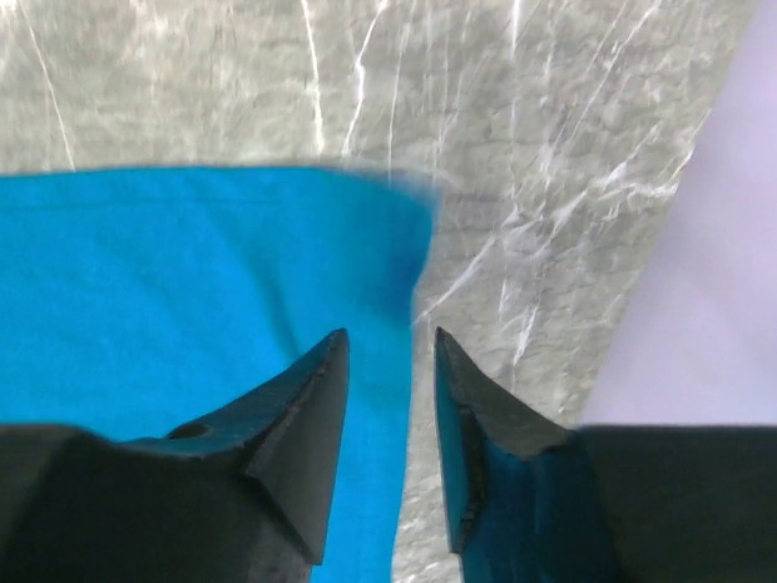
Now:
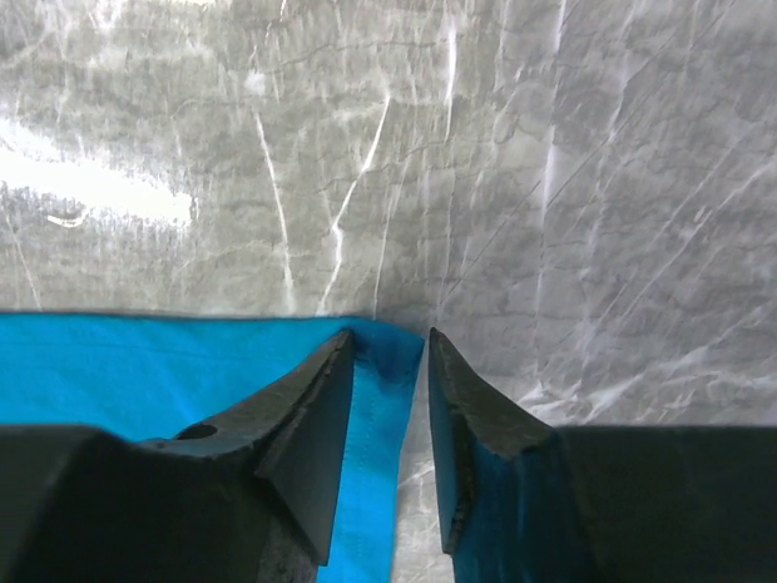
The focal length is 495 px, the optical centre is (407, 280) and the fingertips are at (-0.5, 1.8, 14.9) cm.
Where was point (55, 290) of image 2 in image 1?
[90, 142]
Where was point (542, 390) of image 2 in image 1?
[518, 213]
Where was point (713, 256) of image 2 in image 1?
[625, 83]
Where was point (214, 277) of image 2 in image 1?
[252, 119]
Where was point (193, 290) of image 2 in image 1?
[231, 133]
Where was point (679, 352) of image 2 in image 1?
[609, 169]
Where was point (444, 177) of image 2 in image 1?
[442, 16]
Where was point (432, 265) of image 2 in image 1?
[435, 98]
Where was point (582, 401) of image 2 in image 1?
[546, 220]
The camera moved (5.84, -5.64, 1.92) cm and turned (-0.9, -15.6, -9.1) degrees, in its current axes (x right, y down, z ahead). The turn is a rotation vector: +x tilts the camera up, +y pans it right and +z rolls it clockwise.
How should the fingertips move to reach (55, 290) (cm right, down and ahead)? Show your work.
In image 1: (90, 142)
Lens distortion: small
With the camera's turn undone = (90, 142) rotated by (0.9, 15.6, 9.1) degrees = (276, 117)
Disparity in x = 276 - 55 = 221 px
Pixels from centre = 276 - 407 = -131 px
Depth = (focal length · move right - pixels from centre · move ahead) / disparity = (495 · 5.84 - (-131) · 1.92) / 221 = (2890.8 - (-251.52)) / 221 = 3142.32 / 221 = 14.2 cm
Right of the camera = (x - centre x) · depth / focal length = (55 - 407) · 14.2 / 495 = -10.1 cm
Down from the camera = (y - centre y) · depth / focal length = (290 - 280) · 14.2 / 495 = 0.3 cm
From the fingertips = (right, down, depth) - fingertips = (-10.1, 0.3, 14.2) - (-0.5, 1.8, 14.9) = (-9.6, -1.5, -0.7) cm
Between the fingers? no
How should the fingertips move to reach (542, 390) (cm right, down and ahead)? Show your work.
In image 1: (518, 213)
Lens distortion: small
With the camera's turn undone = (518, 213) rotated by (0.9, 15.6, 9.1) degrees = (684, 229)
Disparity in y = 229 - 390 = -161 px
Pixels from centre = 229 - 280 = -51 px
Depth = (focal length · move down - pixels from centre · move ahead) / disparity = (495 · (-5.64) - (-51) · 1.92) / (-161) = (-2791.8 - (-97.92)) / (-161) = -2693.88 / (-161) = 16.7 cm
Right of the camera = (x - centre x) · depth / focal length = (542 - 407) · 16.7 / 495 = 4.6 cm
Down from the camera = (y - centre y) · depth / focal length = (390 - 280) · 16.7 / 495 = 3.7 cm
From the fingertips = (right, down, depth) - fingertips = (4.6, 3.7, 16.7) - (-0.5, 1.8, 14.9) = (5.1, 1.9, 1.8) cm
Between the fingers? no
